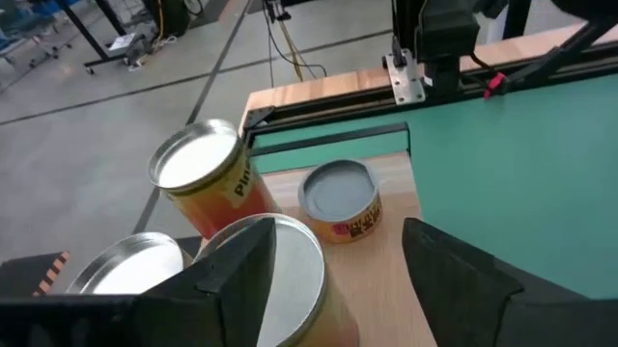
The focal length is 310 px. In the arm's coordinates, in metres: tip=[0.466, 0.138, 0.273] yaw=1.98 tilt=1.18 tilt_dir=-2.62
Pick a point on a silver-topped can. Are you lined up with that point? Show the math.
Silver-topped can: pixel (290, 275)
Where the gripper would land if lowered vertically: below the image
Offset right in the image ≈ -0.028 m
Offset up in the image ≈ 0.002 m
Image right, in the arm's axes = (cos(yaw), sin(yaw)) = (cos(1.98), sin(1.98)) = (-0.398, 0.917)
Image up, in the arm's axes = (-sin(yaw), cos(yaw)) = (-0.917, -0.398)
Move = offset right × image right + offset up × image up = -0.028 × (-0.398, 0.917) + 0.002 × (-0.917, -0.398) = (0.009, -0.026) m
Target = tip + move = (0.466, 0.138) + (0.009, -0.026) = (0.475, 0.112) m
Distance to move = √(0.009² + (-0.026)²) = 0.028 m
Lined up (within 0.02 m)? 0.028 ≥ 0.02, so no
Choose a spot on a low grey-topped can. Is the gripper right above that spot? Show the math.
Low grey-topped can: pixel (341, 198)
Where the gripper would land if lowered vertically: below the image
Offset right in the image ≈ -0.013 m
Offset up in the image ≈ 0.099 m
Image right, in the arm's axes = (cos(yaw), sin(yaw)) = (cos(1.98), sin(1.98)) = (-0.398, 0.917)
Image up, in the arm's axes = (-sin(yaw), cos(yaw)) = (-0.917, -0.398)
Move = offset right × image right + offset up × image up = -0.013 × (-0.398, 0.917) + 0.099 × (-0.917, -0.398) = (-0.086, -0.051) m
Target = tip + move = (0.466, 0.138) + (-0.086, -0.051) = (0.380, 0.087) m
Distance to move = √((-0.086)² + (-0.051)²) = 0.100 m
Lined up (within 0.02 m)? 0.100 ≥ 0.02, so no
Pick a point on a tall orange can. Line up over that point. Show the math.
Tall orange can: pixel (208, 183)
Where the gripper would land if lowered vertically: below the image
Offset right in the image ≈ -0.087 m
Offset up in the image ≈ 0.075 m
Image right, in the arm's axes = (cos(yaw), sin(yaw)) = (cos(1.98), sin(1.98)) = (-0.398, 0.917)
Image up, in the arm's axes = (-sin(yaw), cos(yaw)) = (-0.917, -0.398)
Move = offset right × image right + offset up × image up = -0.087 × (-0.398, 0.917) + 0.075 × (-0.917, -0.398) = (-0.034, -0.110) m
Target = tip + move = (0.466, 0.138) + (-0.034, -0.110) = (0.432, 0.028) m
Distance to move = √((-0.034)² + (-0.110)²) = 0.115 m
Lined up before moving (within 0.02 m)? 0.115 ≥ 0.02, so no
